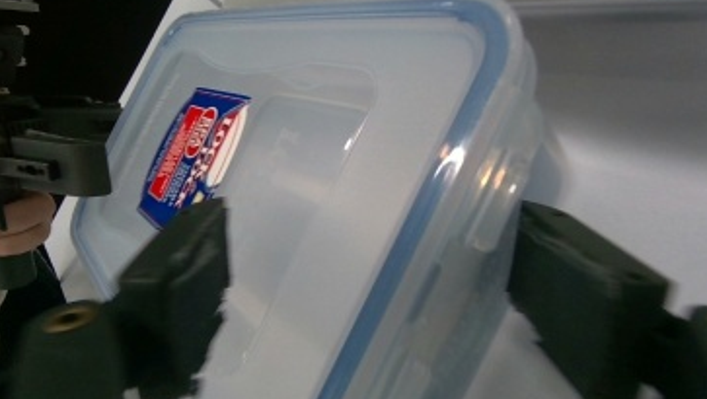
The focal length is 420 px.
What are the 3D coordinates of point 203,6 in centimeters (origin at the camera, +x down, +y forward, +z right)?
(-17.4, 37.4, -13.5)

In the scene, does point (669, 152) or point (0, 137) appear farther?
point (0, 137)

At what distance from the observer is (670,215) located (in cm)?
11.6

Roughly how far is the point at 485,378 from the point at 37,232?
10.12 inches

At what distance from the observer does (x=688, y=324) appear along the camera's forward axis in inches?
2.48

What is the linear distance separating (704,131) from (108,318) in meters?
0.148

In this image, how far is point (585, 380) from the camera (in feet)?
0.233

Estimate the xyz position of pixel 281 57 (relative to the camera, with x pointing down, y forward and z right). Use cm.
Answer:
(-4.4, 13.0, -2.2)

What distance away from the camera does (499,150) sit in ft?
0.279

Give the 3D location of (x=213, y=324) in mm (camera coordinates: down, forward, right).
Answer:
(24, 81, -28)

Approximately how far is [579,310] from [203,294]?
0.214 feet

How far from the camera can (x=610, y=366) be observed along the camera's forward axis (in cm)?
6.7

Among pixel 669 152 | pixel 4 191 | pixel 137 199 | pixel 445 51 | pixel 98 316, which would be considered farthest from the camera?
pixel 4 191

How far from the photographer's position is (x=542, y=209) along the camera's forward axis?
90 mm

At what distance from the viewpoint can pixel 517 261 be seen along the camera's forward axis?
0.087m

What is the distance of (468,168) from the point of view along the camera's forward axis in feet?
0.268

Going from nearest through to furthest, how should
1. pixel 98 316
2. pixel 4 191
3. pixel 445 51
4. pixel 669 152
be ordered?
pixel 98 316 < pixel 445 51 < pixel 669 152 < pixel 4 191

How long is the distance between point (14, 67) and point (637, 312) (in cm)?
30.3

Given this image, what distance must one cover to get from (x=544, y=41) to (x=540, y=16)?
1.2cm

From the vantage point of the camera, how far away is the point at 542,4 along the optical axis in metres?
0.158

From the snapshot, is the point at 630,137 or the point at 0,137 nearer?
the point at 630,137

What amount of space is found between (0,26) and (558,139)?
0.280 metres

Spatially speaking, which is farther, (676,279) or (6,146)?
(6,146)
